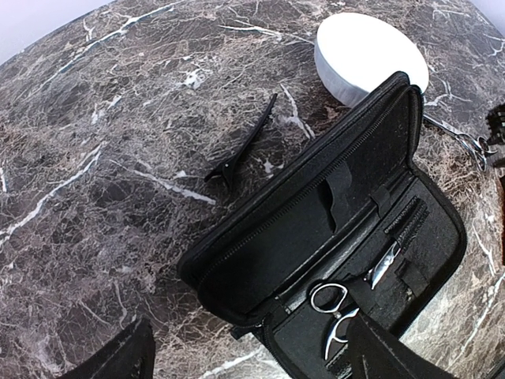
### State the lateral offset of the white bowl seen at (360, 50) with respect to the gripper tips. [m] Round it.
From here, 0.10 m right.

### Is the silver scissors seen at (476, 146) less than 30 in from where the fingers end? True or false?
true

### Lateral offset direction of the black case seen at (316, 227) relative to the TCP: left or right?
I'm going with right.

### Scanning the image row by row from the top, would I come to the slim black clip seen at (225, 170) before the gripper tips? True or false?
True.

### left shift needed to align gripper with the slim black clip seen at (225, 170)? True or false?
true

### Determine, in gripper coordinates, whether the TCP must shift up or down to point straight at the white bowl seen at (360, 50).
Move the gripper up.

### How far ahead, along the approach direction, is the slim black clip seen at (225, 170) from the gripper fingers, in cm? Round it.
Still 15 cm.

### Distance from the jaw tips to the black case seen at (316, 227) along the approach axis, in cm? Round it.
The black case seen at (316, 227): 10 cm.

